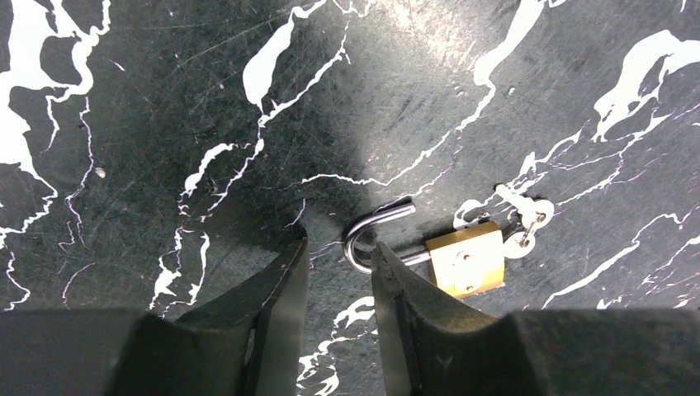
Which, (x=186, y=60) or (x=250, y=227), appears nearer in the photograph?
(x=186, y=60)

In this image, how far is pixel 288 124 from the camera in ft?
0.382

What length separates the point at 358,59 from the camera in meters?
0.108

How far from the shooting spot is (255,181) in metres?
0.127

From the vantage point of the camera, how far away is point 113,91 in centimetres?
10.3

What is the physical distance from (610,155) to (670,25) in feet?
0.158

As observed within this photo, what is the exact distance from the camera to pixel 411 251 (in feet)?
0.524

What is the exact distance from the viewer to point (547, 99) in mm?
125

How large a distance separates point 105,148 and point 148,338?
0.100 meters

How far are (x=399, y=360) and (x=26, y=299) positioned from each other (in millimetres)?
158

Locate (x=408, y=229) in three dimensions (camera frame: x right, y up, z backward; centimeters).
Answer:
(2.7, -1.2, -15.2)

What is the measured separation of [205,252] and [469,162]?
110 millimetres

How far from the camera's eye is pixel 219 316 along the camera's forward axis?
2.75 inches

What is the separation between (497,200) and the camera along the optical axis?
0.491ft

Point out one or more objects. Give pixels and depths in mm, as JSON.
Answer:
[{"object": "brass padlock", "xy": [465, 260], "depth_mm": 157}]

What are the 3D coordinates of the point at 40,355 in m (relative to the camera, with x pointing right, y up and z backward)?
(-0.027, -0.014, -0.031)

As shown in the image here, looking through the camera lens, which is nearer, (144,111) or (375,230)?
(144,111)

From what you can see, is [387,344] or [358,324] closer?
[387,344]
